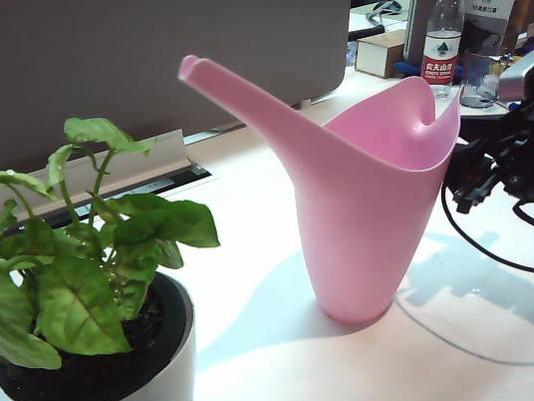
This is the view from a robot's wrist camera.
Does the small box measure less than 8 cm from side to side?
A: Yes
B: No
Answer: B
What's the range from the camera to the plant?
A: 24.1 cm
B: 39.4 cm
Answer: A
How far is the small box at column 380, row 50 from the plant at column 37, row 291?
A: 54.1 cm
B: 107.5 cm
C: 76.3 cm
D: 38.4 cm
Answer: B
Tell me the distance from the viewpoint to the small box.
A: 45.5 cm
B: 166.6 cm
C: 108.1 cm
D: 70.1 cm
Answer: C
